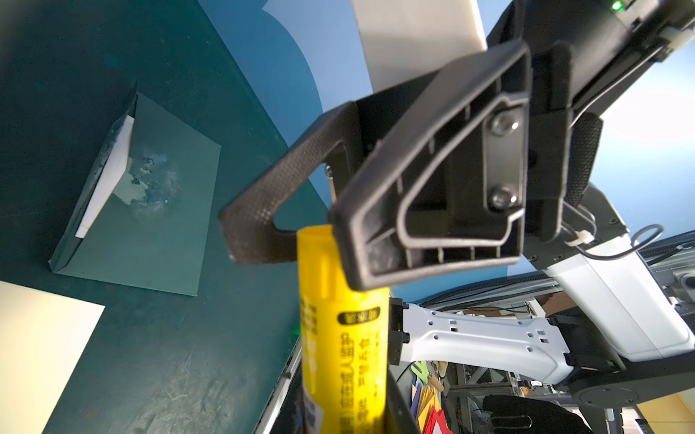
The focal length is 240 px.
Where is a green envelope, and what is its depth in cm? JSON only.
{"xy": [141, 247], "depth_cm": 24.0}
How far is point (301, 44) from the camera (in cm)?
44.1
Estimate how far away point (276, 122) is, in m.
0.504
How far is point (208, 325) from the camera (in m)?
0.269
